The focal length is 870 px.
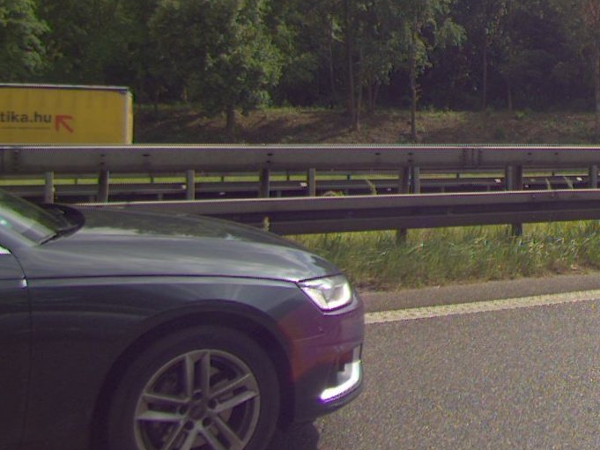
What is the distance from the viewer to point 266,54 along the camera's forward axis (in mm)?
49244

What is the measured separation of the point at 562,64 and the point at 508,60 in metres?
4.95

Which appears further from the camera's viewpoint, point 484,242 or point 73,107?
point 73,107

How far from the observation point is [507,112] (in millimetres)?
60396

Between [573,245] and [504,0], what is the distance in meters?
70.2

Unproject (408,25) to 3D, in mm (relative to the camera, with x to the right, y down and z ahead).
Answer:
(6938, -12525, 56264)

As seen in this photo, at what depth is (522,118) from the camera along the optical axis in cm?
5924

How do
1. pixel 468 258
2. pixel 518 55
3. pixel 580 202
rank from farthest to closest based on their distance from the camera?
1. pixel 518 55
2. pixel 580 202
3. pixel 468 258

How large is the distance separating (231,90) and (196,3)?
4696 mm

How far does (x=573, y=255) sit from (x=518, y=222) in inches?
40.6

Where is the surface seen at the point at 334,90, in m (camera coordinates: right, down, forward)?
(2.78, -10.42, 70.76)

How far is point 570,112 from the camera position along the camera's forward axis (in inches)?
2366

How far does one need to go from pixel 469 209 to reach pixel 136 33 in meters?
49.9

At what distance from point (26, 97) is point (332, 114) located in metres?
23.0

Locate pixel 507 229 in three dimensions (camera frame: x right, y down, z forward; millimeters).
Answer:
(2116, 71, 8826)

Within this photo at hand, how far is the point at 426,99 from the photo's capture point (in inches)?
2525

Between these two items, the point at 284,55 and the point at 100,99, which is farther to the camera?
the point at 284,55

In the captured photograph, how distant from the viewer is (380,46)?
54740mm

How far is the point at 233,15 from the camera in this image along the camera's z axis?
49045mm

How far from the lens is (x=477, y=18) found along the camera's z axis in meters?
68.3

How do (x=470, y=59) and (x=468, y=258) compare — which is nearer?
(x=468, y=258)

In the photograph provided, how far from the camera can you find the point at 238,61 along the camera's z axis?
4758 cm

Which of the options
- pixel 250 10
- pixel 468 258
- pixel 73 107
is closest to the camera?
pixel 468 258
